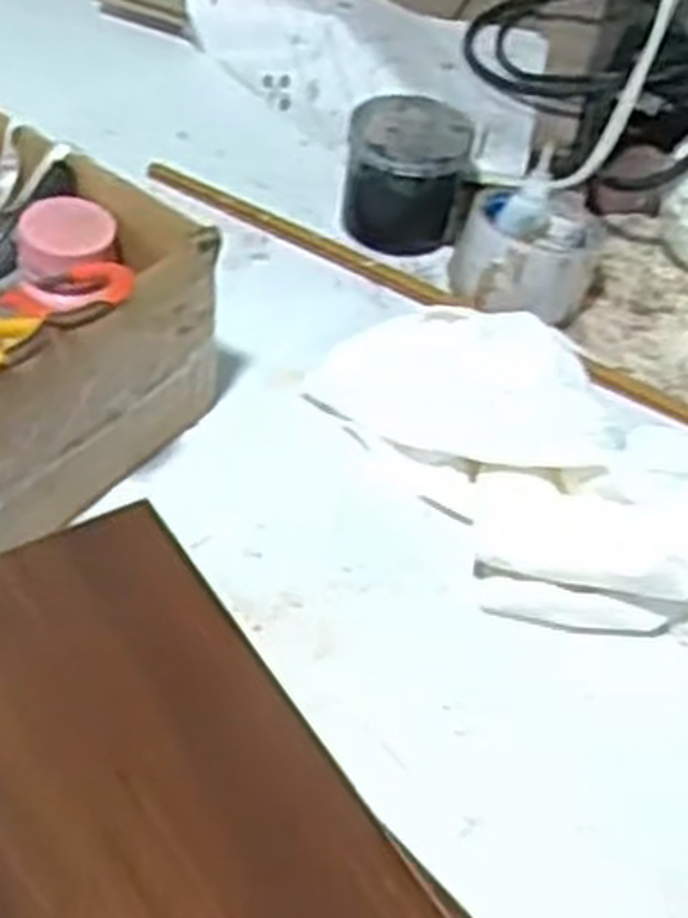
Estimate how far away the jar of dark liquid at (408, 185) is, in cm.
86.7
